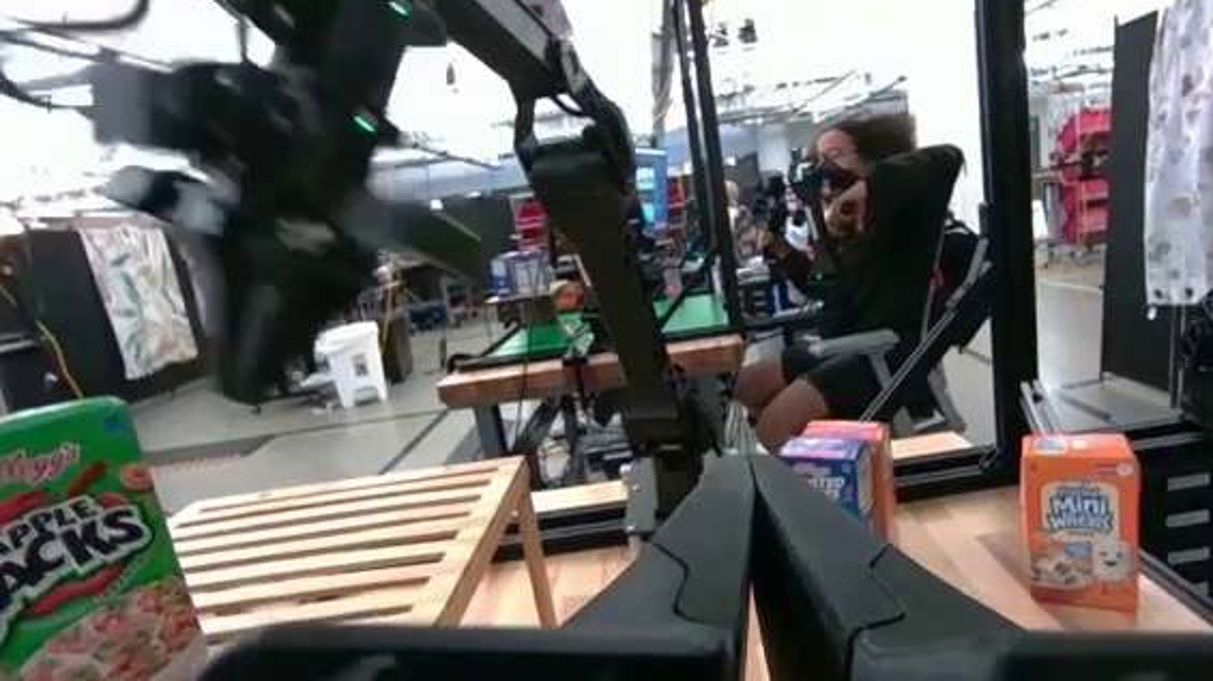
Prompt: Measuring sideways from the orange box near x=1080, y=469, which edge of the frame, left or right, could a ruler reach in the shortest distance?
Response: right

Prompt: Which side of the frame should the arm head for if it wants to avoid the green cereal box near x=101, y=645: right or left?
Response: right

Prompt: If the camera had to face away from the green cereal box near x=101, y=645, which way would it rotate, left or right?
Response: right

